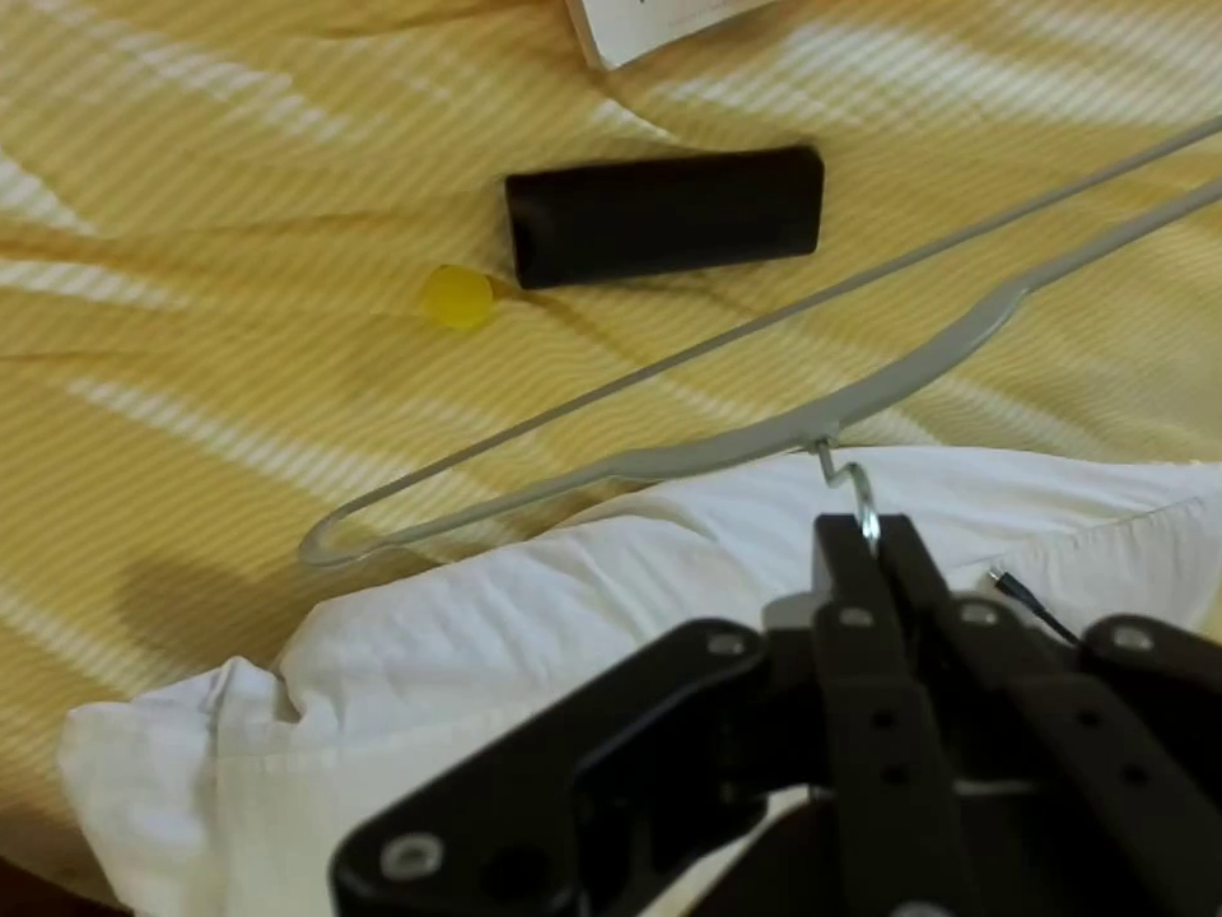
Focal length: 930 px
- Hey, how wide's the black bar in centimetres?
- 5.9 centimetres
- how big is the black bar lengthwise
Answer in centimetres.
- 15.6 centimetres
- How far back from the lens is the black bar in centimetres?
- 45.5 centimetres
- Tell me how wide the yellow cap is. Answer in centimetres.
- 3.4 centimetres
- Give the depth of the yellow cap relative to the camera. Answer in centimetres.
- 46.1 centimetres
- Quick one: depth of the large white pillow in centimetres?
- 45.4 centimetres
